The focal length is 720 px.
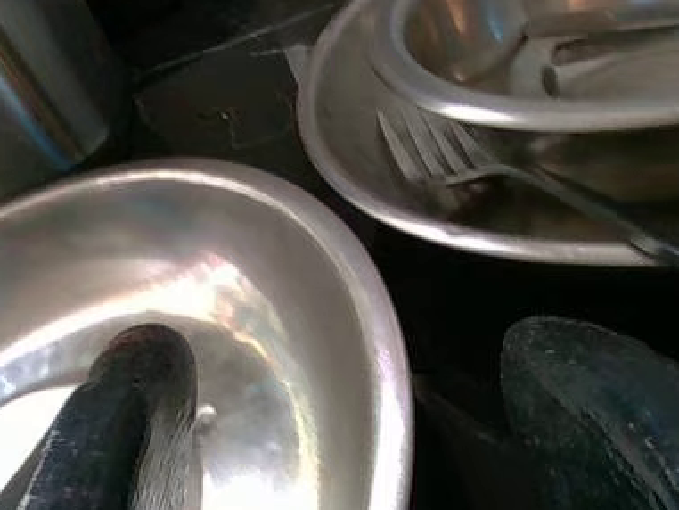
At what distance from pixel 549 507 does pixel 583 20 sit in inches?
5.61

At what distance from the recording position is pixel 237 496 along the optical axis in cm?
14.0

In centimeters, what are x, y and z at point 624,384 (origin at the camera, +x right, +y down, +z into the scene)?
(2.9, 1.3, 7.5)

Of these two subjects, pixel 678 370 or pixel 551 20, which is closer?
pixel 678 370

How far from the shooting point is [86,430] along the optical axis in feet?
0.221

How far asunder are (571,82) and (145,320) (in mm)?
131

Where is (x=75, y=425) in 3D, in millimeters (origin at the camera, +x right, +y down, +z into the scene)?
(-27, 17, 68)

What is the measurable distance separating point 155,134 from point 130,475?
24.2 centimetres

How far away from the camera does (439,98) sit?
148mm

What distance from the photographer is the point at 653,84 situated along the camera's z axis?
18.5 cm

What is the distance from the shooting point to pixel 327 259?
13.8 cm

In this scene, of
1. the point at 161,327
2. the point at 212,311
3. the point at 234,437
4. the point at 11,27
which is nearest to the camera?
the point at 161,327

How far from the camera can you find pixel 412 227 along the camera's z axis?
0.449 feet

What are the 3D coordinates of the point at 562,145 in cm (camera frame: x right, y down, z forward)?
(4.3, -2.1, 14.1)

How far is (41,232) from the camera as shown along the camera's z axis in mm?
198

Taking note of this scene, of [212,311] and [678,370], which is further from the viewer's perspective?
[212,311]

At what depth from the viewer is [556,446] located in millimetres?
84

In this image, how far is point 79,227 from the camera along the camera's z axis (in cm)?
19.6

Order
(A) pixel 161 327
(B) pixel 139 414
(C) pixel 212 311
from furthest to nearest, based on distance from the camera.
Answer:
(C) pixel 212 311 > (A) pixel 161 327 > (B) pixel 139 414

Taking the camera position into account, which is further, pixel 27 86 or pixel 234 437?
pixel 27 86

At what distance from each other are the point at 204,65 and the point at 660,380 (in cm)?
28.9

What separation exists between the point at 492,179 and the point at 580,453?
0.095m

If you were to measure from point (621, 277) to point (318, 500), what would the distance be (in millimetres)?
72
